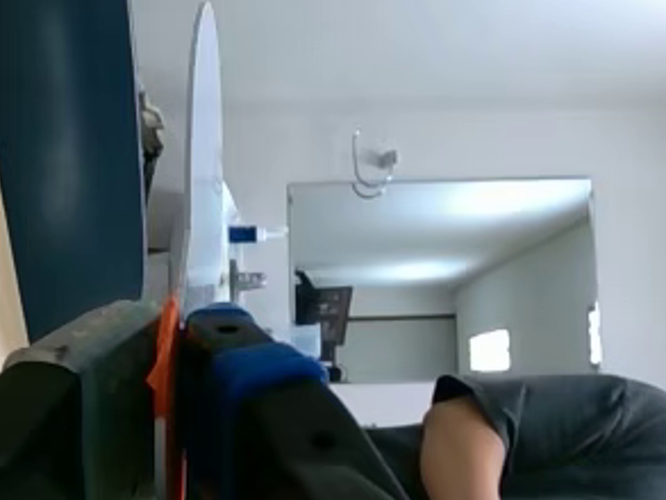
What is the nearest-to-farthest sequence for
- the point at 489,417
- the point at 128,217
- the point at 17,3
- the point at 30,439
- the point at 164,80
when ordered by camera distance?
the point at 30,439 < the point at 17,3 < the point at 128,217 < the point at 489,417 < the point at 164,80

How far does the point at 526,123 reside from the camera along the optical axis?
298.3 cm

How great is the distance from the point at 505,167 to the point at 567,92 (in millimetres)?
294

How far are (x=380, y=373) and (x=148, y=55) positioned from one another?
1.525m

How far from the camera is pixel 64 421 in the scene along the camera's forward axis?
0.306ft

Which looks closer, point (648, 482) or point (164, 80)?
point (648, 482)

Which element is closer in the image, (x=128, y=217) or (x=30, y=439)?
(x=30, y=439)

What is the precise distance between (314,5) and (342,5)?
69mm

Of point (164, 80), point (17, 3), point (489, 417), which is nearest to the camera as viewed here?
point (17, 3)

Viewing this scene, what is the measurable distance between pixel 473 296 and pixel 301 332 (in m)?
0.969

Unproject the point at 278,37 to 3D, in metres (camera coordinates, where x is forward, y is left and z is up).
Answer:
(2.480, 0.153, 0.578)

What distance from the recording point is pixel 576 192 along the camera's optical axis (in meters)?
2.981

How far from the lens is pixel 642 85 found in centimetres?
282.1

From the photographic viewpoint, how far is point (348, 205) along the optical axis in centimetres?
307.3

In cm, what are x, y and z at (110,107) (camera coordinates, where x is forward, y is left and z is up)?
(62.2, 15.6, 9.9)

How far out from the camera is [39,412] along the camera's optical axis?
0.295 feet

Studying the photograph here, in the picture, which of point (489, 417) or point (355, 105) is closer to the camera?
point (489, 417)

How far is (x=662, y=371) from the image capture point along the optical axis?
2.862 m

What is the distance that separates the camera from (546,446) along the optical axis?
1.100 m

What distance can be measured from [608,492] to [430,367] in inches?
92.59

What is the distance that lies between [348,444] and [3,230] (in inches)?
19.55

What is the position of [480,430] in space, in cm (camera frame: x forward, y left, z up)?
(105.8, -17.3, -21.4)

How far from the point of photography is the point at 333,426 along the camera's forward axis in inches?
3.73
